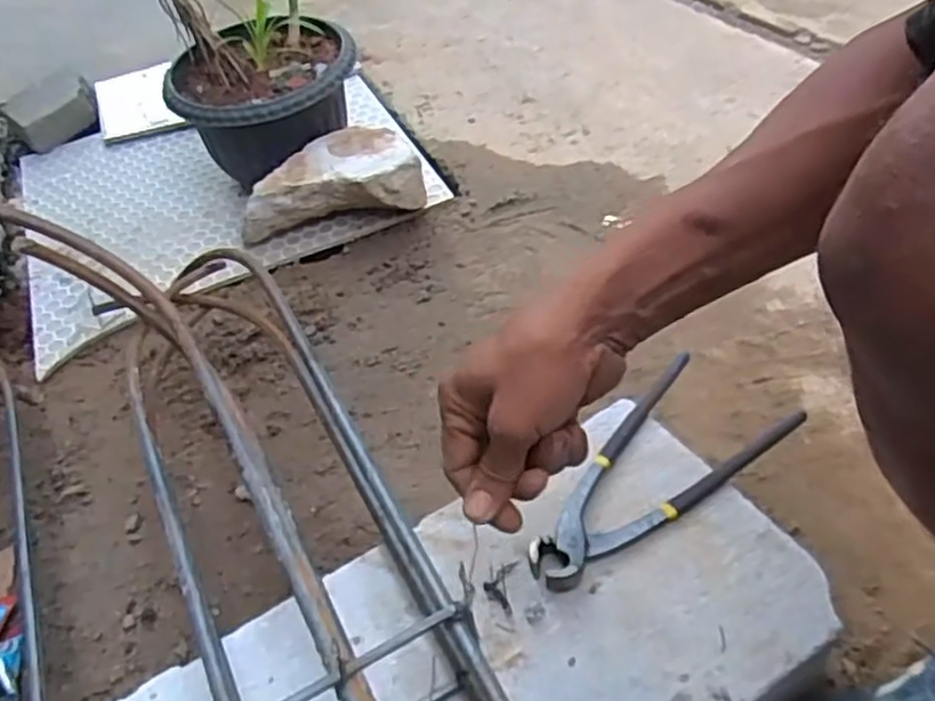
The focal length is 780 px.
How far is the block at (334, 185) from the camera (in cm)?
86.9
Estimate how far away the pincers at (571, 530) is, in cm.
51.7
